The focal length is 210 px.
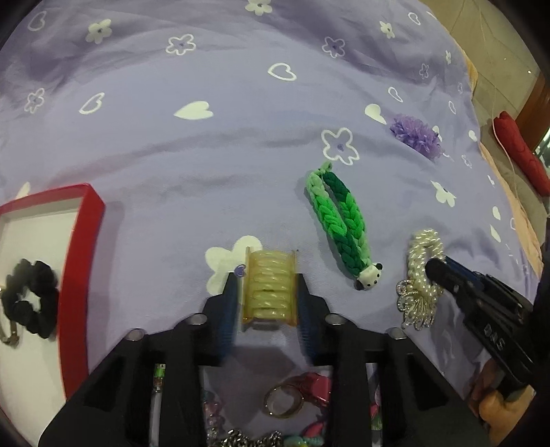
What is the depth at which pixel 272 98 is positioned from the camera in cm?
19.9

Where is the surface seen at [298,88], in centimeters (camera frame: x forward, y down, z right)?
(21.9, -17.0, 4.1)

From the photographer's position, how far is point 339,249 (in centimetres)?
13.1

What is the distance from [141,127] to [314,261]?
0.614ft

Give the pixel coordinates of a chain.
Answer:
(246, 441)

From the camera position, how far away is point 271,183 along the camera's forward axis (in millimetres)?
152

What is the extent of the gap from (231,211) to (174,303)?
6.9cm

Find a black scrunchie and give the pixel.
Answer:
(29, 299)

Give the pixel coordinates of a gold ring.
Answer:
(284,401)

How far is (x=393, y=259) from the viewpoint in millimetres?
143

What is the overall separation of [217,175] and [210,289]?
0.081 meters

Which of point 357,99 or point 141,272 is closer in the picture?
point 141,272

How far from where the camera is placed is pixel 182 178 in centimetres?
14.5

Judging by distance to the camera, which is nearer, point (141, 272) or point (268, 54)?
point (141, 272)

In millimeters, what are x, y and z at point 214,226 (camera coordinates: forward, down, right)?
(135, 0, -33)

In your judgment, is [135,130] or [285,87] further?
[285,87]

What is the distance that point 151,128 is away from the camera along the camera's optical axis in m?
0.158

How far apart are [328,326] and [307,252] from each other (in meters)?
0.065

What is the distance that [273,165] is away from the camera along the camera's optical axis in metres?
0.159

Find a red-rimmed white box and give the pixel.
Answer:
[77, 275]

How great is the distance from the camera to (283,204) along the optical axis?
0.482 ft
